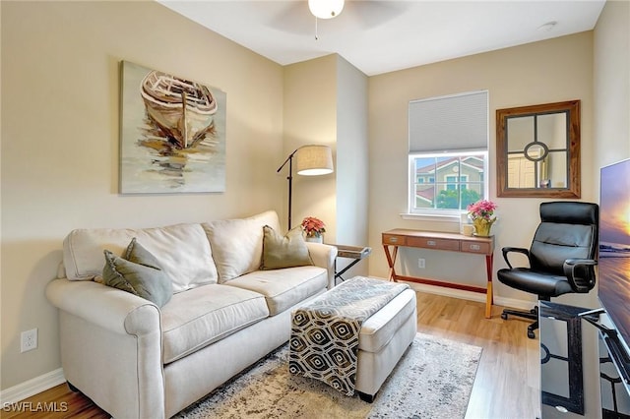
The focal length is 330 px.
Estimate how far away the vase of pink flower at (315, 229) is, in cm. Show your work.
Endpoints: (313, 216), (313, 242)
Physical size ≈ 25.5 cm
Size in pixels = 242 − 216 = 26 px
Depth = focal length × physical size / size in pixels = 330 × 25.5 / 26 = 323.7 cm
